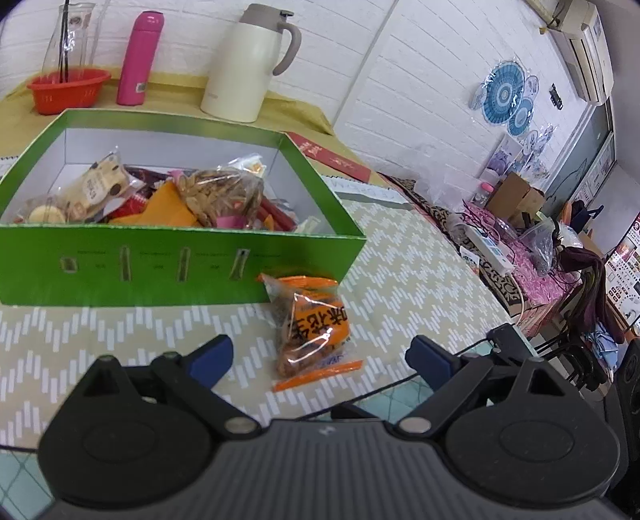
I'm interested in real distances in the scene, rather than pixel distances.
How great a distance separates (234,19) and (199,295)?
2.086 feet

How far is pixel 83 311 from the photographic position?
0.15 meters

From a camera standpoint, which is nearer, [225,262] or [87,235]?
[87,235]

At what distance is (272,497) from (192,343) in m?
0.16

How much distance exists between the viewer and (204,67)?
0.52 m

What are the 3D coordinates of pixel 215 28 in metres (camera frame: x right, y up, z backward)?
(-0.249, 0.519, -0.459)

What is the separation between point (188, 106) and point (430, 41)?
0.72 meters

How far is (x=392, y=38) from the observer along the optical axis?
25.07 inches

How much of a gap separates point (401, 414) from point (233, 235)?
17.2cm

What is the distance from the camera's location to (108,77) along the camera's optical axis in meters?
0.35

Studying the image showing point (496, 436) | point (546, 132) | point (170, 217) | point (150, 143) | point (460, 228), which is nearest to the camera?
point (496, 436)

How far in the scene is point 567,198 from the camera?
211.4 cm

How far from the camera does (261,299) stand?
0.726 feet

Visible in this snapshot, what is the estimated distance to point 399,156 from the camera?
0.98 m

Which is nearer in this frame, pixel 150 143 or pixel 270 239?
pixel 270 239

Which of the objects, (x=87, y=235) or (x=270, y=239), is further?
(x=270, y=239)

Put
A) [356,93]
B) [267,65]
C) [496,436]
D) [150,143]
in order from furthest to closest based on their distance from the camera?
[356,93] → [267,65] → [150,143] → [496,436]

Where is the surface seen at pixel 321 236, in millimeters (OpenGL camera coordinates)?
(-6, 20, -201)

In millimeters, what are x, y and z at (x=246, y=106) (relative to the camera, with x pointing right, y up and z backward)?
(-171, 327, -532)

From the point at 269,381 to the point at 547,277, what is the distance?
4.361 feet

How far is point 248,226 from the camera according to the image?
0.20 m

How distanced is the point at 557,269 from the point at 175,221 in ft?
5.42

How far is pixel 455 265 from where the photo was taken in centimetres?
43.7
